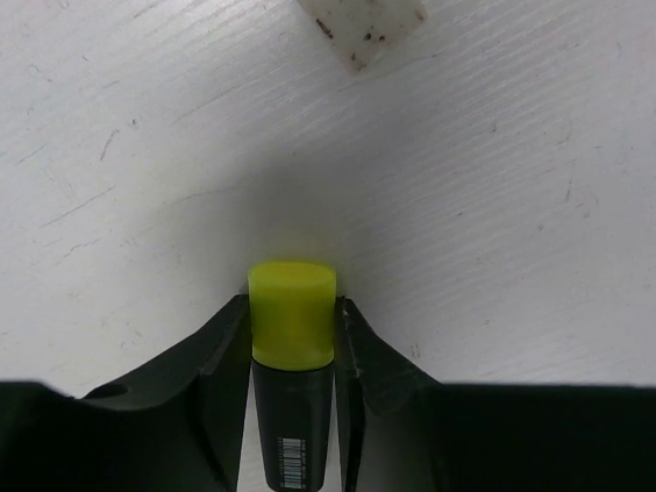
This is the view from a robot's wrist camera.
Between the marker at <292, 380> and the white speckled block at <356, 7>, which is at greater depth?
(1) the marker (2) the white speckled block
1
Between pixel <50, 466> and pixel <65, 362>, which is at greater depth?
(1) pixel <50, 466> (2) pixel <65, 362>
2
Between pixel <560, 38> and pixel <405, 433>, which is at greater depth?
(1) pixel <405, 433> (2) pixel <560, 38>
2
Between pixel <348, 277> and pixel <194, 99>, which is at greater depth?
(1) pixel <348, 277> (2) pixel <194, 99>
1
